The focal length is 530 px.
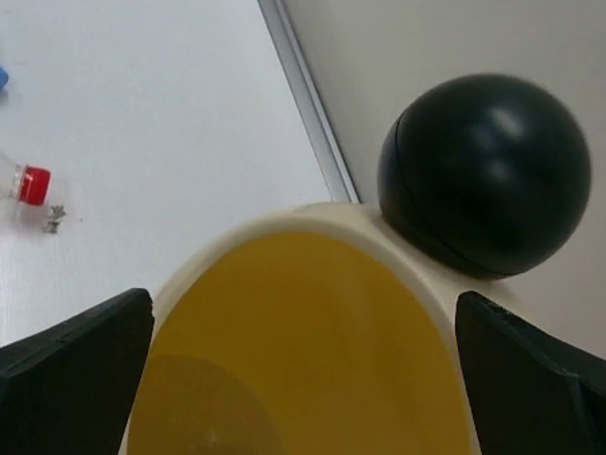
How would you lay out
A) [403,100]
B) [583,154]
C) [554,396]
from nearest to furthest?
[554,396]
[583,154]
[403,100]

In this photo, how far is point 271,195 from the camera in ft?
1.981

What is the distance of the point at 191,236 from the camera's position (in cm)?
53.0

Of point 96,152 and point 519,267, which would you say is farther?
point 96,152

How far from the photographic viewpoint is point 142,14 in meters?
0.634

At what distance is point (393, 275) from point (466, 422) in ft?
0.169

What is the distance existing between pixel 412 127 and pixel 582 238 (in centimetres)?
32.1

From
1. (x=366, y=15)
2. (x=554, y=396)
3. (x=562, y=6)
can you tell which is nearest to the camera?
(x=554, y=396)

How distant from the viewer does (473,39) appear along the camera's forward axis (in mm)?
512

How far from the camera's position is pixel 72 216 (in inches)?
18.97

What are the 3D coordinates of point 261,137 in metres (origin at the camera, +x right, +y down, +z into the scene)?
(-0.049, -0.107, 0.638)

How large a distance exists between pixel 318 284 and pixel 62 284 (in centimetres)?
31.7

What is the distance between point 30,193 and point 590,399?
0.448m

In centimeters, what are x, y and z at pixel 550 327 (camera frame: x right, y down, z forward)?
(22.1, 9.0, 46.2)

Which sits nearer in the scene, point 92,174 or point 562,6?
point 562,6

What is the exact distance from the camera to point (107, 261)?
478 millimetres

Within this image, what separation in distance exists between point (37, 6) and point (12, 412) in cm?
59.6

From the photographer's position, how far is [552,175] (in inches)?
6.35

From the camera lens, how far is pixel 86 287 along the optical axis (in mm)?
459

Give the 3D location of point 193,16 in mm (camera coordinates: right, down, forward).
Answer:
(-139, -267, 675)

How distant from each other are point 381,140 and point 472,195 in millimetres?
480

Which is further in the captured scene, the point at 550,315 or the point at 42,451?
the point at 550,315

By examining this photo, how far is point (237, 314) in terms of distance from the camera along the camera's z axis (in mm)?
224
